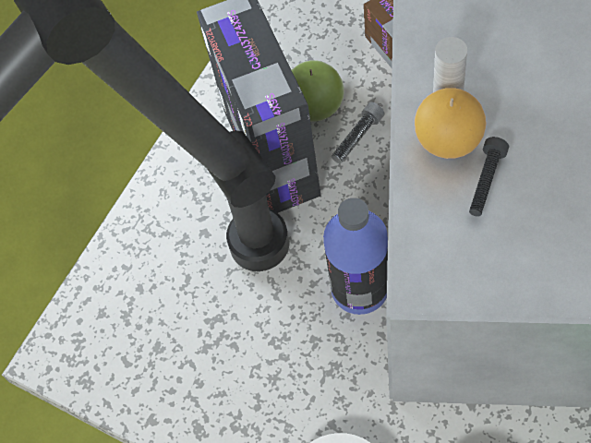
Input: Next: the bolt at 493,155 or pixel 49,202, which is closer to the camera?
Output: bolt at 493,155
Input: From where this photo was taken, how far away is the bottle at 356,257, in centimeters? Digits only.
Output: 106.2
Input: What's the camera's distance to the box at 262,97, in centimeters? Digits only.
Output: 108.8
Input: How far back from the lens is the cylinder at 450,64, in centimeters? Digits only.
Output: 95.4
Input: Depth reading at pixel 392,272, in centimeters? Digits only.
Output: 94.5
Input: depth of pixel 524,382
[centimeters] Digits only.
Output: 105.4
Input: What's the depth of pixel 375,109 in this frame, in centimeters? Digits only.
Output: 127.6
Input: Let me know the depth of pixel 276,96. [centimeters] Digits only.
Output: 108.6
